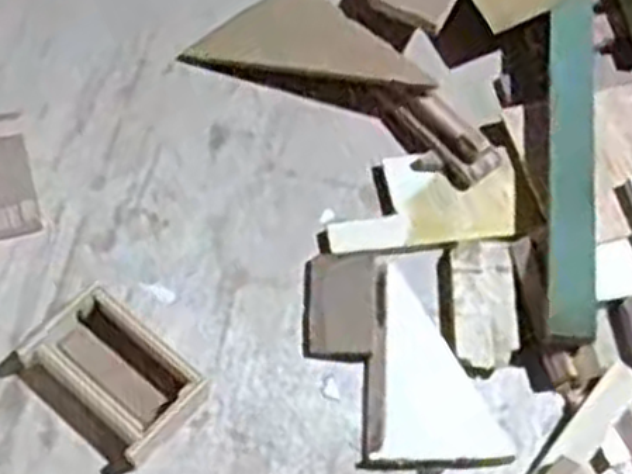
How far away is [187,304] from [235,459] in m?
0.12

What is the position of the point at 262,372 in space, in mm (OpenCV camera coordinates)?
(-40, 102, 781)

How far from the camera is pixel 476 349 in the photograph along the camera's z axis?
800 millimetres

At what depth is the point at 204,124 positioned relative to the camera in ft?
2.86

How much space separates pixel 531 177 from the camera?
0.86 metres

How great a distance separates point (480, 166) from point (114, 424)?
356 mm

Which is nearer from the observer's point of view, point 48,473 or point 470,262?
point 48,473

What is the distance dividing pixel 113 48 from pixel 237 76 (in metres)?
0.11

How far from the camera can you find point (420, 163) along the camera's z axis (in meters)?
0.86

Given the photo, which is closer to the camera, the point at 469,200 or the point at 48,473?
the point at 48,473

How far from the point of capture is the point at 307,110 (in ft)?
2.91

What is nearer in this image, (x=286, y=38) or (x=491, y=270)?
(x=491, y=270)

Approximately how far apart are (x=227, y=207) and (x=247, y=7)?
201mm

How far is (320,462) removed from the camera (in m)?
0.76

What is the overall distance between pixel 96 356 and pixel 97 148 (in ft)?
0.60

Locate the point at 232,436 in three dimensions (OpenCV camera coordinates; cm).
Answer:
(-6.1, 14.6, 75.8)

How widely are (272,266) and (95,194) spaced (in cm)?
15.2

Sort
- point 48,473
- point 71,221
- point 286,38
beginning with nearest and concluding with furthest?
point 48,473, point 71,221, point 286,38

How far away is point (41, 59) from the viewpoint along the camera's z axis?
2.890 ft

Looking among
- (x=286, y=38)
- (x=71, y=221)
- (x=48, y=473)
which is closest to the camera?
(x=48, y=473)

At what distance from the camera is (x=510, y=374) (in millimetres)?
796

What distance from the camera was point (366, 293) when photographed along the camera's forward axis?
810mm

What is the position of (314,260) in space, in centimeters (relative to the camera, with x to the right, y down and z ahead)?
(-0.1, 1.9, 82.7)
